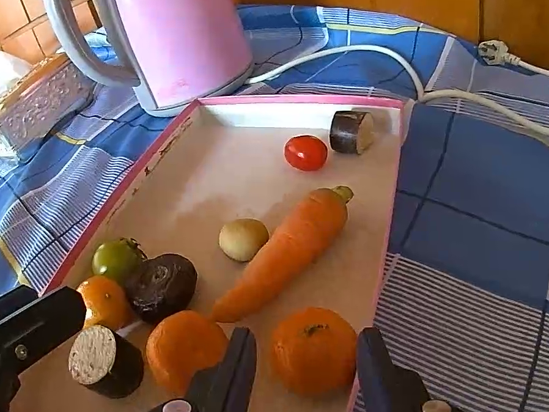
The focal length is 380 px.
Considering only horizontal position, should the dark round fruit at x=162, y=283 be moved right or left to be centred in the frame?
right

In which direction, left or right, would the green tomato at x=115, y=258 need to slide to be horizontally centred in this wrist-camera image?
right

Moving the dark round fruit at x=162, y=283 toward the carrot: is that a move to the left or to the right in this view?
right

